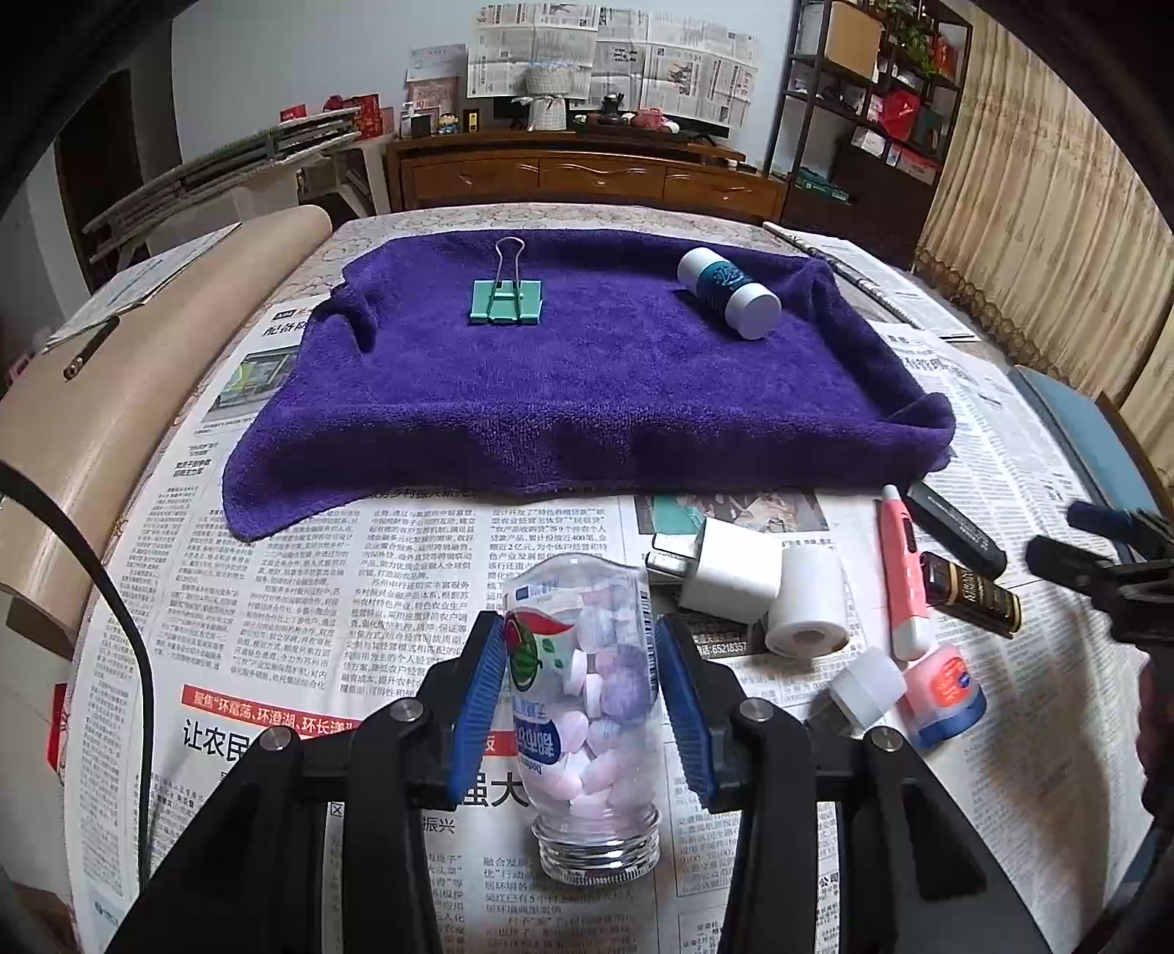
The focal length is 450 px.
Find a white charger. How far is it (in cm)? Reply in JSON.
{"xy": [735, 576], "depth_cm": 13.3}
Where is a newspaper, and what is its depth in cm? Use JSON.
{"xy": [295, 610], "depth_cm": 14.2}
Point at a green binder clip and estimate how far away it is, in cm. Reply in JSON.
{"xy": [505, 301], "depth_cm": 24.6}
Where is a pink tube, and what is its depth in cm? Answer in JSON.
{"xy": [906, 579], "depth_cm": 14.9}
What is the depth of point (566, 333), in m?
0.246
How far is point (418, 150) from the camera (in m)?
1.408
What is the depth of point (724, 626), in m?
0.150
